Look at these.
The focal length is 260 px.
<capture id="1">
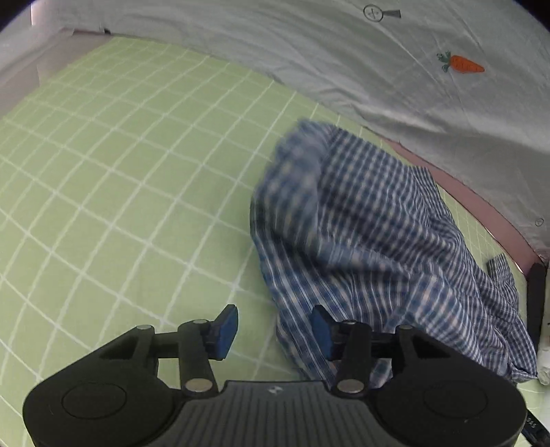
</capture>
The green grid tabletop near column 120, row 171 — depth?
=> Its depth is about 20.0 cm.
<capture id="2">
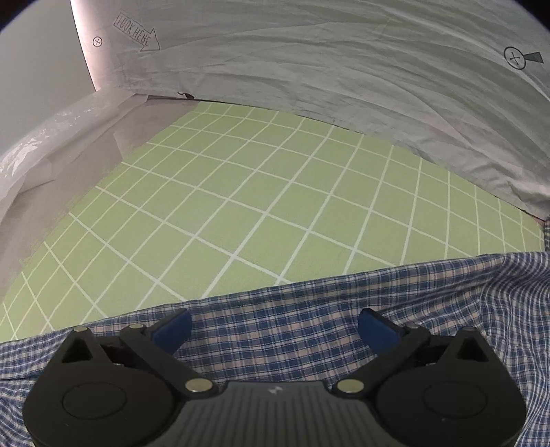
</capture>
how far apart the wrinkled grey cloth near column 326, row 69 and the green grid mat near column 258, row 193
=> About 21.4 cm, straight-line.
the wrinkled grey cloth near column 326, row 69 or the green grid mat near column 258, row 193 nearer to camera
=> Pretty sure it's the green grid mat.
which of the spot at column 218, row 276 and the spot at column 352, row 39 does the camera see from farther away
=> The spot at column 352, row 39 is deeper.
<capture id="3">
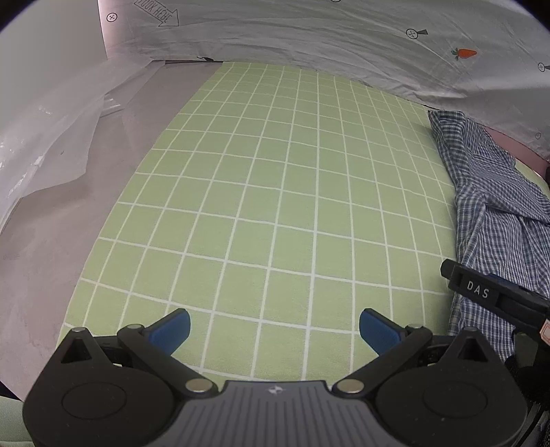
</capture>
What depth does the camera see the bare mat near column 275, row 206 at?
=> Its depth is about 25.6 cm.
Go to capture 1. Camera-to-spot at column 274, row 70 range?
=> About 33.6 cm.
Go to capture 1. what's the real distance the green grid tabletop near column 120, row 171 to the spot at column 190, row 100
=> That's roughly 13.6 cm.
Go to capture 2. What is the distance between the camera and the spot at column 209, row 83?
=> About 38.8 cm.
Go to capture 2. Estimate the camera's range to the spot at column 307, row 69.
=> That's 29.3 cm.
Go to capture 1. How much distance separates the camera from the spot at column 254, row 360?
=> Roughly 17.4 cm.
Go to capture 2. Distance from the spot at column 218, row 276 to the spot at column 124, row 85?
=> They're about 53.5 cm apart.
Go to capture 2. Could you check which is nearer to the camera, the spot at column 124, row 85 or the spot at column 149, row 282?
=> The spot at column 149, row 282 is closest.
